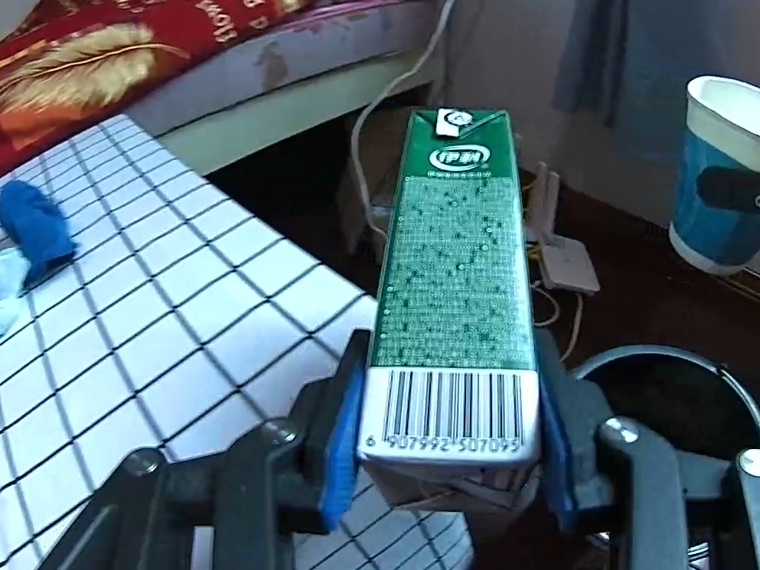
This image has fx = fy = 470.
Question: what is distance of the table at pixel (157,314) to the camera
Answer in inches. Tell me briefly.
Answer: Along the camera's viewing axis, the table at pixel (157,314) is 9.0in out.

Question: the carton at pixel (451,283), width
Answer in inches. Tell me briefly.
Answer: To grasp the carton at pixel (451,283), the gripper must open about 1.4in.

Question: Estimate depth: the carton at pixel (451,283). Answer in inches. Tell me briefly.
Answer: The carton at pixel (451,283) has a depth from the camera of 4.4in.

Question: Quick one: depth of the white grid-patterned tablecloth at pixel (102,314)? Answer in inches. Tell me briefly.
Answer: The camera is separated from the white grid-patterned tablecloth at pixel (102,314) by 8.9in.

